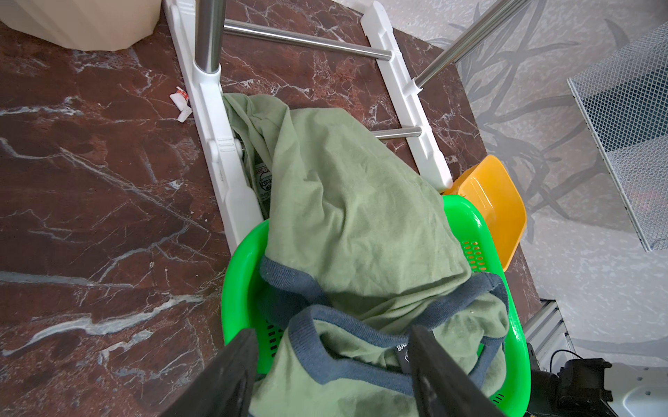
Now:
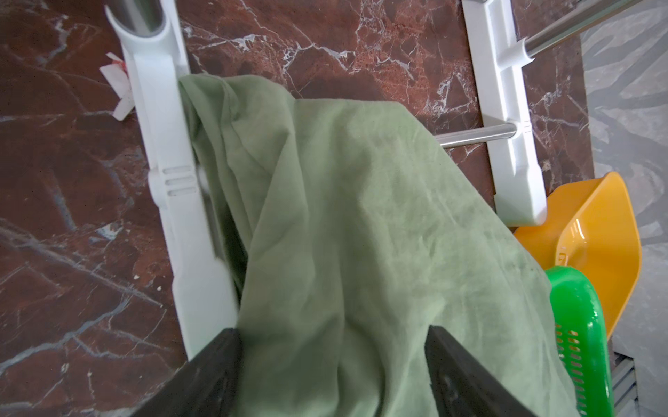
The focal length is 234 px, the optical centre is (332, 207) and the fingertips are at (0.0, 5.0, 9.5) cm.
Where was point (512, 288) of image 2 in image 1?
[411, 186]
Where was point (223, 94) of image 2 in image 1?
[247, 102]
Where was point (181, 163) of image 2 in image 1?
[226, 136]
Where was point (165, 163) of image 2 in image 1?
[218, 135]
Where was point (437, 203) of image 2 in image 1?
[367, 150]
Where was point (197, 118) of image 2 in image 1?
[234, 113]
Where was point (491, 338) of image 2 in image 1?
[400, 202]
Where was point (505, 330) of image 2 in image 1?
[406, 199]
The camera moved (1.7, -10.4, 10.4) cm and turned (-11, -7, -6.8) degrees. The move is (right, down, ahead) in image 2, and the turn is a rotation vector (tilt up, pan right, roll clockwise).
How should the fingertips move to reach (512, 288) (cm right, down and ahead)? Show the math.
Match in image 1: (411, 186)
Lens distortion: small
Without the rotation = (411, 186) rotated by (11, 7, 6.8) degrees = (453, 149)
Disparity in y = 149 − 288 = -139 px
Pixels from centre = 149 − 207 = -58 px
Depth = (focal length × move down − pixels from centre × move ahead) ÷ disparity = (234 × (-10.4) − (-58) × 10.4) ÷ (-139) = (-2433.6 − (-603.2)) ÷ (-139) = -1830.4 ÷ (-139) = 13.2 cm
Right of the camera ≈ 10.2 cm
Down from the camera ≈ 4.3 cm
From the fingertips = (right, down, depth) − fingertips = (10.2, 4.3, 13.2) − (0.0, 5.0, 9.5) = (10.2, -0.7, 3.7) cm
Is that point where the fingertips would close? no
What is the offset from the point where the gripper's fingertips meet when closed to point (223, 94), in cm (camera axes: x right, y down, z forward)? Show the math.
Match in image 1: (247, 102)
Lens distortion: small
Without the rotation = (247, 102) rotated by (11, 7, 6.8) degrees = (287, 38)
Disparity in x = 287 − 223 = 64 px
Pixels from centre = 287 − 332 = -45 px
Depth = (focal length × move right − pixels from centre × move ahead) ÷ disparity = (234 × 1.7 − (-45) × 10.4) ÷ 64 = (397.8 − (-468)) ÷ 64 = 865.8 ÷ 64 = 13.5 cm
Right of the camera ≈ -6.3 cm
Down from the camera ≈ -6.1 cm
From the fingertips = (right, down, depth) − fingertips = (-6.3, -6.1, 13.5) − (0.0, 5.0, 9.5) = (-6.3, -11.1, 4.0) cm
Is that point where the fingertips would close? no
